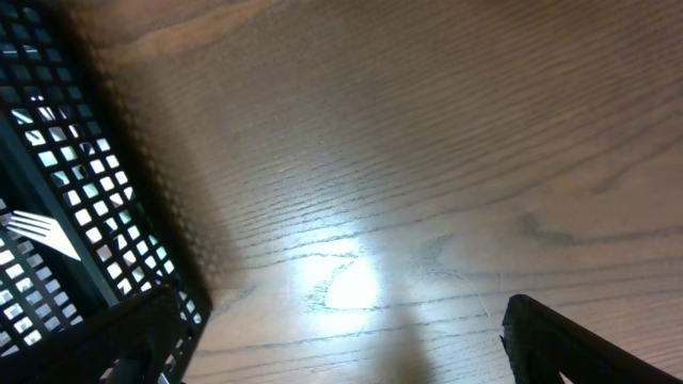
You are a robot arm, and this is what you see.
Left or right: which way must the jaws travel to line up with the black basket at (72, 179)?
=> Left
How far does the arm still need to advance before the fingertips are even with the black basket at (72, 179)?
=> Around 0.110 metres
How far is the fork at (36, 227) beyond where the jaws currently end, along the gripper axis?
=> Around 0.153 metres
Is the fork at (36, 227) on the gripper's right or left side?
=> Left
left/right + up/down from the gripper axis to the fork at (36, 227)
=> Left by 0.232 metres, down by 0.064 metres
